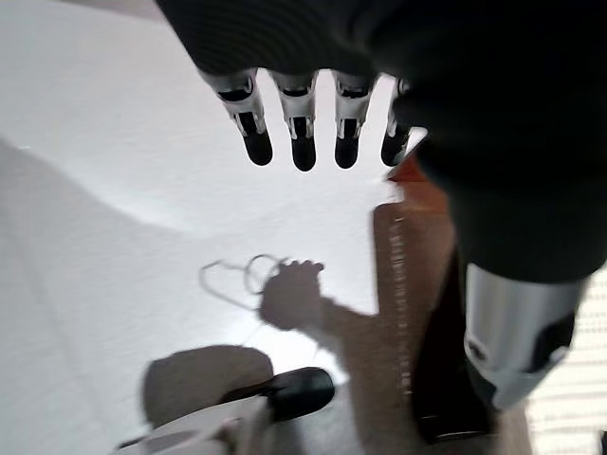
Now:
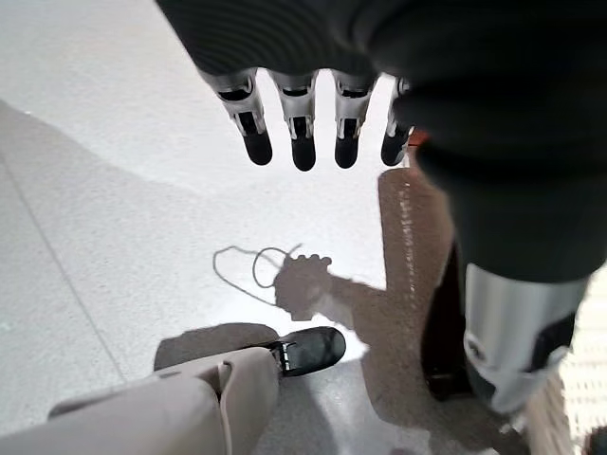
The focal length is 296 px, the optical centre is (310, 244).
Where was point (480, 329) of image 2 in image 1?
on the gripper
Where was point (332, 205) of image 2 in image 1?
[325, 241]
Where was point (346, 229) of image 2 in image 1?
[339, 266]
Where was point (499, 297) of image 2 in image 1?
on the gripper
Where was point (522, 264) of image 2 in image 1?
on the gripper
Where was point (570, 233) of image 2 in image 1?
on the gripper
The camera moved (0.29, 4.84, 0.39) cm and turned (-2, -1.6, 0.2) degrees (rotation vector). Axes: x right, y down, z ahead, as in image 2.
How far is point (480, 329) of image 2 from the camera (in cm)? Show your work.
Match in image 1: it moves with the camera, so can't triangulate
Depth ≈ 8.8 cm
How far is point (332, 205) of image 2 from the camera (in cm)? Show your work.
Match in image 1: (325, 241)
Lens distortion: small
With the camera's turn undone = (325, 241) rotated by (2, 1.6, -0.2) degrees = (333, 231)
Parallax in y = 231 - 205 = 26 px
Pixels from centre = 231 - 244 = -13 px
Depth = (focal length * move down - pixels from centre * move ahead) / parallax = (296 * 4.84 - (-13) * 0.39) / 26 = (1432.64 - (-5.07)) / 26 = 1437.71 / 26 = 55.3 cm
